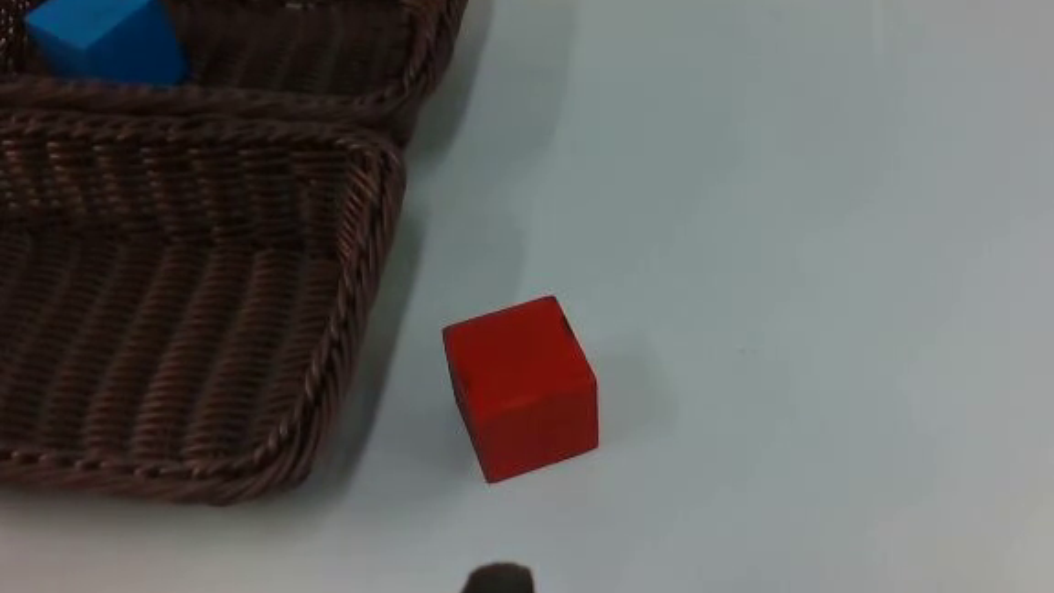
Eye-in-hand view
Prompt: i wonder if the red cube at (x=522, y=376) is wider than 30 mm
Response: Yes

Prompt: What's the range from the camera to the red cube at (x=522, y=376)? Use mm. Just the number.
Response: 431

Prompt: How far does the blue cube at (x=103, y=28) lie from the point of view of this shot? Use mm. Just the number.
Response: 559

